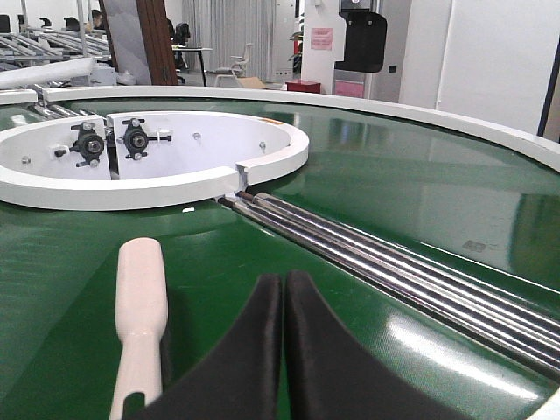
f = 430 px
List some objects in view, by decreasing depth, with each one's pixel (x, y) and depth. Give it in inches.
1. white circular rail: [192, 156]; 45.9 in
2. black valve knob: [136, 140]; 43.3 in
3. black valve knob: [89, 145]; 40.0 in
4. metal rail: [526, 333]; 15.7 in

